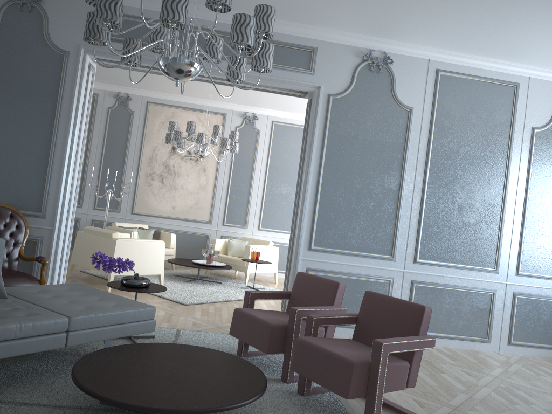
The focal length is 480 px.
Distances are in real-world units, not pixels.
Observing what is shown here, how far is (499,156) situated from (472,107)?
542mm

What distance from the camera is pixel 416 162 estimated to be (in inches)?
176

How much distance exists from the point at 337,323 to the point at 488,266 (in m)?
2.36

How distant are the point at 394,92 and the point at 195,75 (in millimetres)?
2464

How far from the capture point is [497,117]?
15.0 feet

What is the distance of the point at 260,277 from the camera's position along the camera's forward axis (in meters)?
7.70

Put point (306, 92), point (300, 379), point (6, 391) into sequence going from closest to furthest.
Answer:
1. point (6, 391)
2. point (300, 379)
3. point (306, 92)

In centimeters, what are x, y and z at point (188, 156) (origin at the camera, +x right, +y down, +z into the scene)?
(-142, -70, 781)

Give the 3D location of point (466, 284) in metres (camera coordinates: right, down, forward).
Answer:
(1.79, 0.81, 4.51)

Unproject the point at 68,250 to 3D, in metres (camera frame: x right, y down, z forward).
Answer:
(-1.86, 0.47, 4.30)

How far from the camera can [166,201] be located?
775 cm

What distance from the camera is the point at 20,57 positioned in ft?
13.3

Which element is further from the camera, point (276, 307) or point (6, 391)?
point (276, 307)

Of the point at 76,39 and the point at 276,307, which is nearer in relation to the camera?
the point at 76,39

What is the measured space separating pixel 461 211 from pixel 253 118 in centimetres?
430

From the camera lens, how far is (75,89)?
4.09 meters

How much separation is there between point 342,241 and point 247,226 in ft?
12.1

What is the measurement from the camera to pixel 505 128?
4588 millimetres

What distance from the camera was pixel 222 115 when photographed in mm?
7888

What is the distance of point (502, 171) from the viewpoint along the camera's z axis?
458cm

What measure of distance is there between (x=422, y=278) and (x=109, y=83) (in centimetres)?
564

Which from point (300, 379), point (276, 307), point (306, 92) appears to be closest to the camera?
point (300, 379)

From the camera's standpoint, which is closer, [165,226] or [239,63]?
[239,63]
